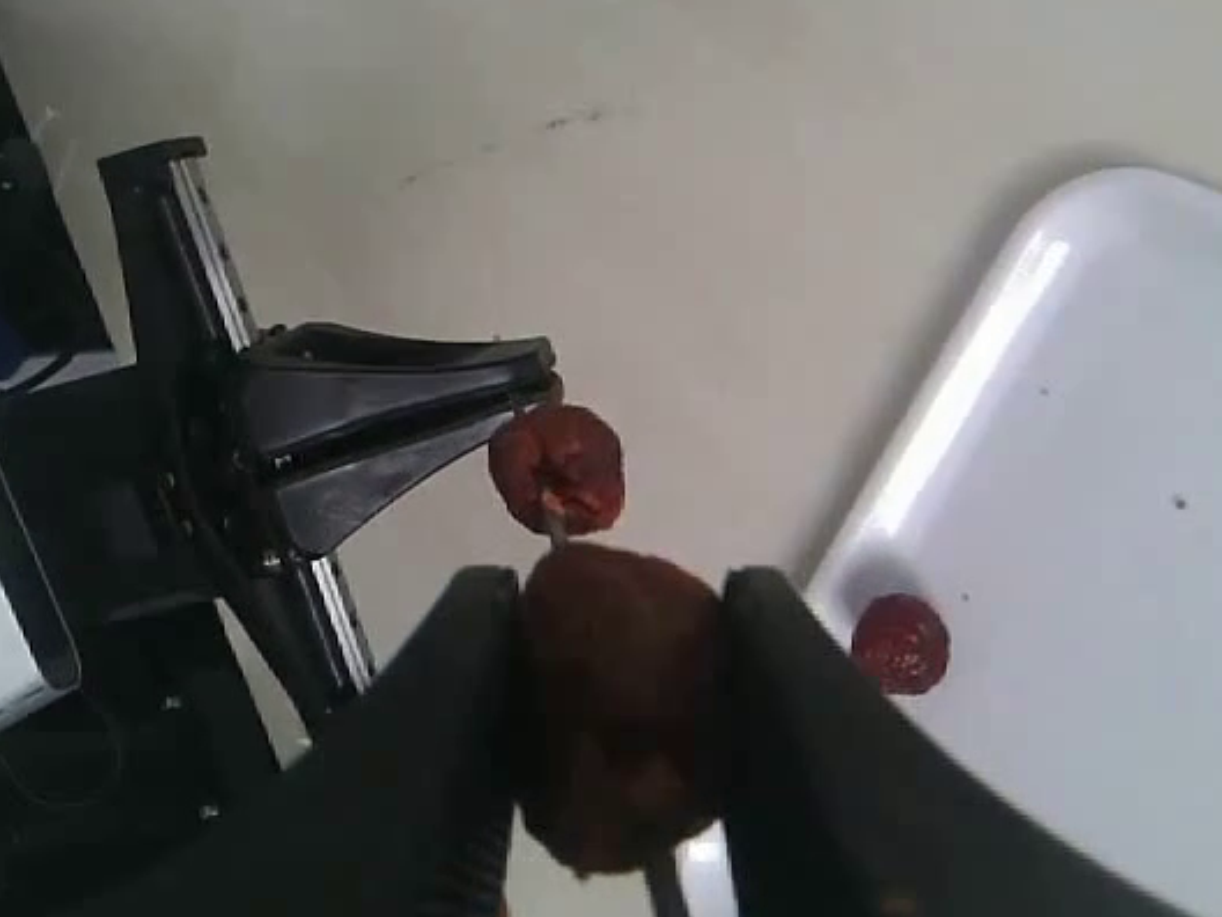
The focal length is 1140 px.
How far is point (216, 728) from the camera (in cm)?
59.0
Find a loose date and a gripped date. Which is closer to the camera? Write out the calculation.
Loose date: at (901, 644), depth ~ 29.6 cm
Gripped date: at (616, 716), depth ~ 10.2 cm
Compare the depths: 10.2 < 29.6
Answer: gripped date
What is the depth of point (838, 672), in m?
0.093
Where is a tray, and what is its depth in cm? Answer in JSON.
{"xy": [1176, 519], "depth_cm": 27.5}
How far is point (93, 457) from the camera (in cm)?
30.6
